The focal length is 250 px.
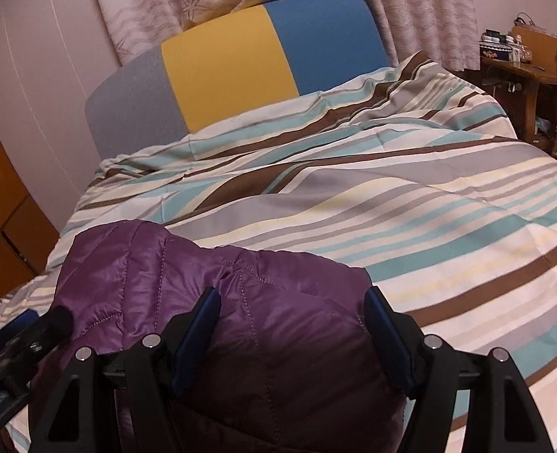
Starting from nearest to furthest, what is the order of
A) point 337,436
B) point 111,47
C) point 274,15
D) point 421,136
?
point 337,436, point 421,136, point 274,15, point 111,47

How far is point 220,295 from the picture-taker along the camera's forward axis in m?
0.121

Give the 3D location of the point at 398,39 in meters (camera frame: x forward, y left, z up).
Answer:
(0.717, -0.464, 0.742)

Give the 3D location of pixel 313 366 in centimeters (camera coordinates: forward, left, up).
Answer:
(9.1, -1.4, -5.7)

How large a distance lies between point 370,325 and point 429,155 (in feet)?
0.869

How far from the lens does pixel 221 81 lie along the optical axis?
0.700 m

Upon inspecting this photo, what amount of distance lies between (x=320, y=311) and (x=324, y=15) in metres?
0.937

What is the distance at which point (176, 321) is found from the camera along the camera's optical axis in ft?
0.287

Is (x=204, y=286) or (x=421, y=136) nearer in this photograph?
(x=204, y=286)

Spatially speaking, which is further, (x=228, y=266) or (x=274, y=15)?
(x=274, y=15)

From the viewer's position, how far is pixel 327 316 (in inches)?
4.18

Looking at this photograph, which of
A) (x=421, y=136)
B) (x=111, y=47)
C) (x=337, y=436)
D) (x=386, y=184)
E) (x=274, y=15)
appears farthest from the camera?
(x=111, y=47)

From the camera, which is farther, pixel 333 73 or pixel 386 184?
pixel 333 73

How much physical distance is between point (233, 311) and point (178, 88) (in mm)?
817

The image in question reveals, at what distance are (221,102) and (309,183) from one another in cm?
60.9

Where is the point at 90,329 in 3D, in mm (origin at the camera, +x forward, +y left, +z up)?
(101, 103, -55)

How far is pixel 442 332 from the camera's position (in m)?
0.141

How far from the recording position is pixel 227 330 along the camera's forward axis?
10.6 centimetres

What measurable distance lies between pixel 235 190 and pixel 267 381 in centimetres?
28.2

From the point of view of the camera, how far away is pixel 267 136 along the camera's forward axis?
71.8cm

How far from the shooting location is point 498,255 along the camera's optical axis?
158 millimetres

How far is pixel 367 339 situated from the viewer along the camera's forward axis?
0.097 metres

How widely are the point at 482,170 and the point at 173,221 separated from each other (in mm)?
424
